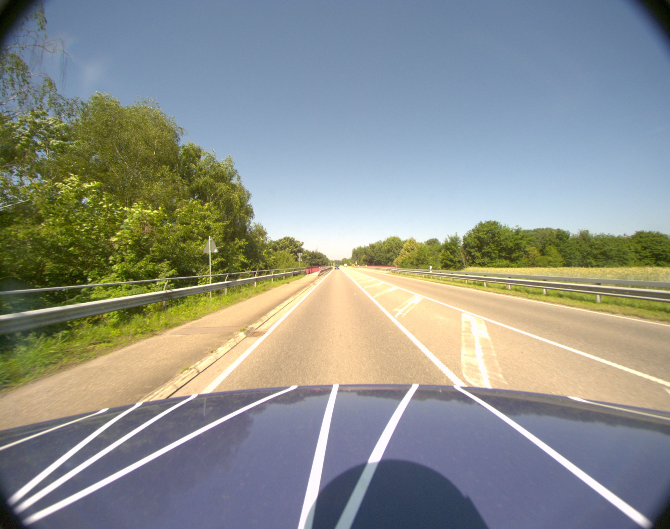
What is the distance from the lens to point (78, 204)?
7583 millimetres

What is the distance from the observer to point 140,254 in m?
9.09

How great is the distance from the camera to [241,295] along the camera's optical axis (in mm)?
11331

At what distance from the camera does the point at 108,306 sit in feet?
19.3

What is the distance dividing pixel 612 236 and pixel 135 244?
8216cm

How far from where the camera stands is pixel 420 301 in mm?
9967

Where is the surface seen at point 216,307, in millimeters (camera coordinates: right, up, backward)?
(-4327, -1459, -8513)

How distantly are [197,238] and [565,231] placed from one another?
6509 cm

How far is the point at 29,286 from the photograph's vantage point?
274 inches

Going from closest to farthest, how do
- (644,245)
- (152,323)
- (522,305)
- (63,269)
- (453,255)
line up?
(152,323), (63,269), (522,305), (453,255), (644,245)

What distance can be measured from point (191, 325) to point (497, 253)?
50.3m

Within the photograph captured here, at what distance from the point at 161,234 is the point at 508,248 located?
185 feet

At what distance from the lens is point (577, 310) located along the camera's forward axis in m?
7.51

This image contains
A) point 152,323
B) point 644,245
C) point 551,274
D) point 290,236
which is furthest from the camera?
point 644,245

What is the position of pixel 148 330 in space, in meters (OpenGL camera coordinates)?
(-4.46, -1.51, -5.59)

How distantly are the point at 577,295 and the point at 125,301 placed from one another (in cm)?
1436

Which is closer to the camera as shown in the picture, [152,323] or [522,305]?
[152,323]

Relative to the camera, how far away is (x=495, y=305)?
865 cm

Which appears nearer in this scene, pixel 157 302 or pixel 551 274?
pixel 157 302

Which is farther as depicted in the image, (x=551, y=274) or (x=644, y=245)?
(x=644, y=245)

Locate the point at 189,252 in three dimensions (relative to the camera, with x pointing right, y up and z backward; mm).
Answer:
(-6694, 664, -10696)

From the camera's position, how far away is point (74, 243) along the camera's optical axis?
710 centimetres

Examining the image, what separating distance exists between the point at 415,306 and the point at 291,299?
550 centimetres
